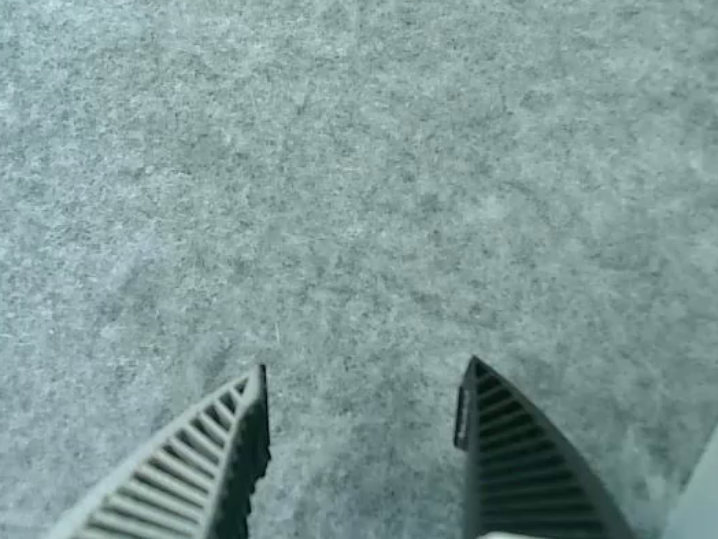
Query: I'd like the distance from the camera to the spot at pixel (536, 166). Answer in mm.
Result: 196
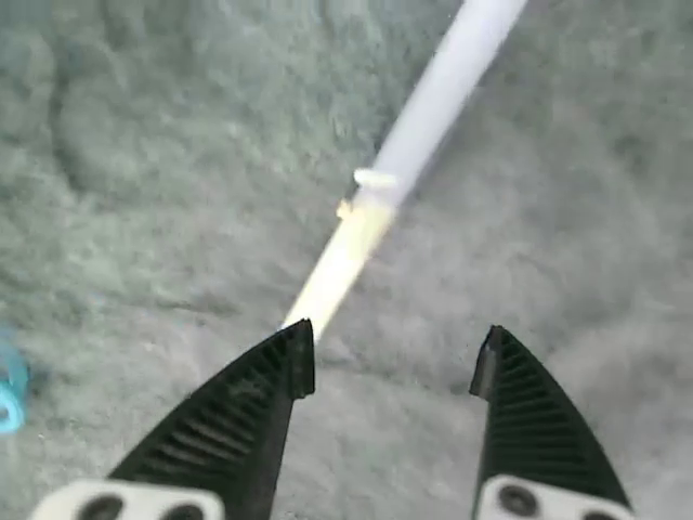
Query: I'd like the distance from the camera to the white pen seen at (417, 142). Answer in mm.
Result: 137
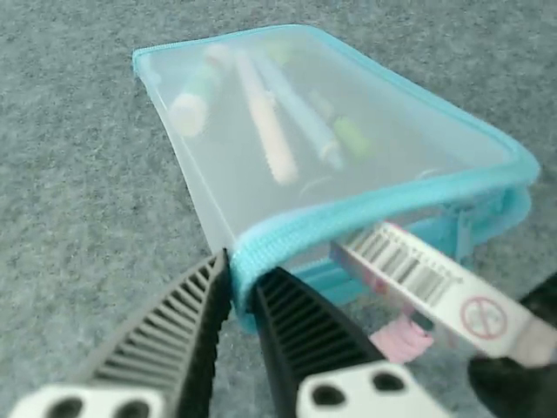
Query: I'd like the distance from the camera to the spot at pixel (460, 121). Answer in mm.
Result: 198
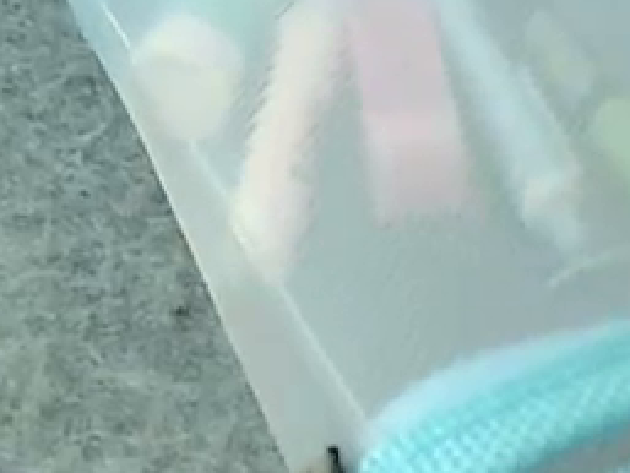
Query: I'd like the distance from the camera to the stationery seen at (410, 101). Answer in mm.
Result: 208
